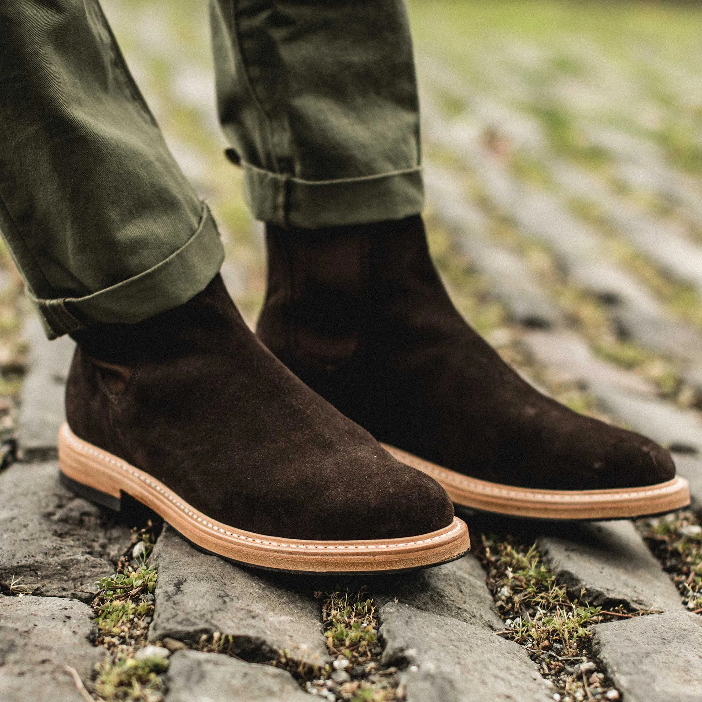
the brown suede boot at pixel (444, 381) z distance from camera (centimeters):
85.4
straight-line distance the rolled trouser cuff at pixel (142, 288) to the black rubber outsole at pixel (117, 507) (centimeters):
17.0
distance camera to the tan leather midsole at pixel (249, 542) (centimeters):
73.7
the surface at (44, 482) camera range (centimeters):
85.4
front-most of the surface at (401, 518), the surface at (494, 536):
surface at (401, 518)
